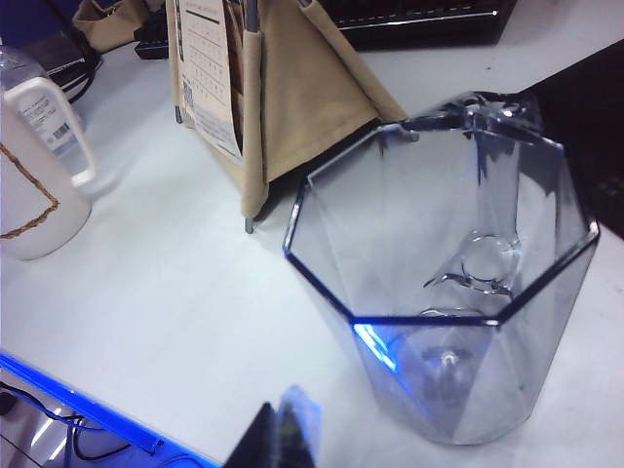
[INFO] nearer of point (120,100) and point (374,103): Point (374,103).
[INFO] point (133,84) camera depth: 0.52 m.
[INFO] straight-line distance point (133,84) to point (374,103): 0.37 m.
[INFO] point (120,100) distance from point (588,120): 0.45 m.
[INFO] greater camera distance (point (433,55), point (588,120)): Point (433,55).
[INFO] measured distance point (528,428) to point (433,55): 0.30 m.
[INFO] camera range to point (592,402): 0.17 m.
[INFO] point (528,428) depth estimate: 0.17 m.
